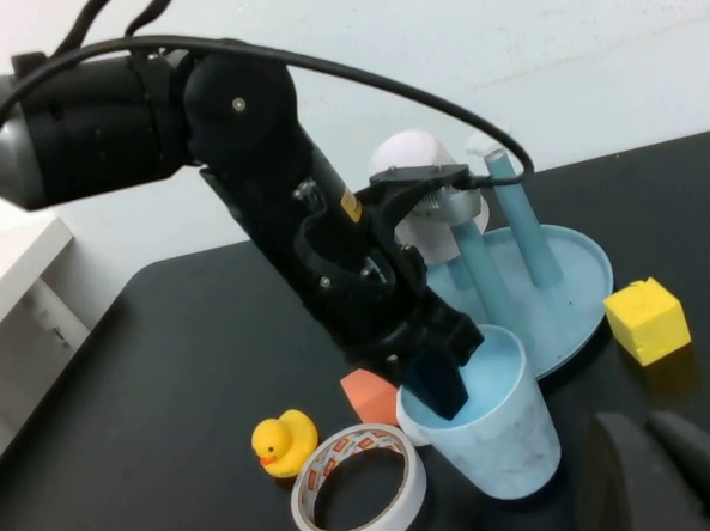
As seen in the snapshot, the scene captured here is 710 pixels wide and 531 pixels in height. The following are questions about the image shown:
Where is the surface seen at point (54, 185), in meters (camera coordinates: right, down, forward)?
(-0.117, -0.031, 0.281)

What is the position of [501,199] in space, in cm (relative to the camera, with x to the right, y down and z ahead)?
(9.9, -4.5, 49.4)

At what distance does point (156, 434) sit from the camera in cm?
61.7

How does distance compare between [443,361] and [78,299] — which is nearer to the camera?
[443,361]

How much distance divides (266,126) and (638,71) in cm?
42.9

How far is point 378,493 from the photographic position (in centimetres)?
46.0

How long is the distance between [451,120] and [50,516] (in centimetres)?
49.4

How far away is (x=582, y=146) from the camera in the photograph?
0.671 meters

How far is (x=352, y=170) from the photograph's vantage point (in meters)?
0.756

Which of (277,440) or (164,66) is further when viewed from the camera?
(277,440)

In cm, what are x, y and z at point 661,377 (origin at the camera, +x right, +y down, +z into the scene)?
(18.4, 6.7, 44.1)

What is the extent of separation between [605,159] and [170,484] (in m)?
0.448

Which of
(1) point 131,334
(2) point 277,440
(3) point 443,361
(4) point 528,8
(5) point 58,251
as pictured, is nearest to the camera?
(3) point 443,361

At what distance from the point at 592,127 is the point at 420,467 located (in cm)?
36.8

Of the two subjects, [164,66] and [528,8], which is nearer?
[164,66]

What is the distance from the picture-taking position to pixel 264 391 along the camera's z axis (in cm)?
59.6

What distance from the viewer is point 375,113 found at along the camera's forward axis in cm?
70.1

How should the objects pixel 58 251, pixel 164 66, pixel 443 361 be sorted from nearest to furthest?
pixel 164 66 < pixel 443 361 < pixel 58 251

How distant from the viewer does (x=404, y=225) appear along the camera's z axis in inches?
19.49

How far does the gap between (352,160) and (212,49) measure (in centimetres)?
47.6

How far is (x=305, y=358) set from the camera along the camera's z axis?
604 millimetres

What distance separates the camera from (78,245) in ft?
3.175

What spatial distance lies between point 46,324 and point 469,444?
80.1 cm
